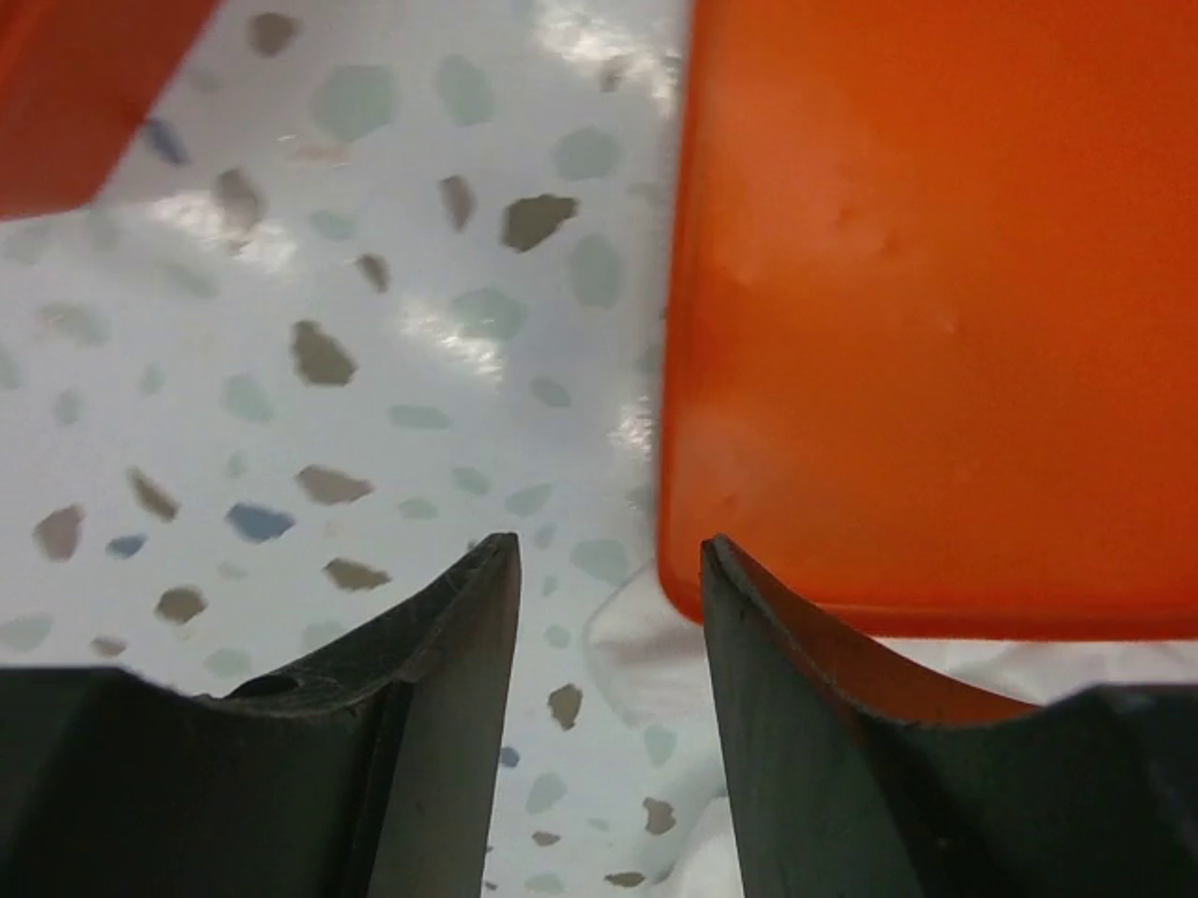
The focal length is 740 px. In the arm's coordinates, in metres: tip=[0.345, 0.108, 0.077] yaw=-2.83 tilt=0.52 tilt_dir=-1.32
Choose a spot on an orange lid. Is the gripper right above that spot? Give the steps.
Orange lid: pixel (936, 318)
Where the gripper would land: (602, 443)
Offset right in the picture ≈ 0.088 m
Offset up in the picture ≈ 0.036 m
Picture right, in the arm's axes = (cos(yaw), sin(yaw)) = (cos(-2.83), sin(-2.83)) = (-0.952, -0.307)
Picture up, in the arm's axes = (-sin(yaw), cos(yaw)) = (0.307, -0.952)
Move = offset right * picture right + offset up * picture up = 0.088 * (-0.952, -0.307) + 0.036 * (0.307, -0.952) = (-0.073, -0.061) m
New position = tip + move = (0.345, 0.108) + (-0.073, -0.061) = (0.272, 0.047) m
Distance to move = sqrt((-0.073)^2 + (-0.061)^2) = 0.095 m
Lined up (within 0.02 m)? 0.095 >= 0.02, so no
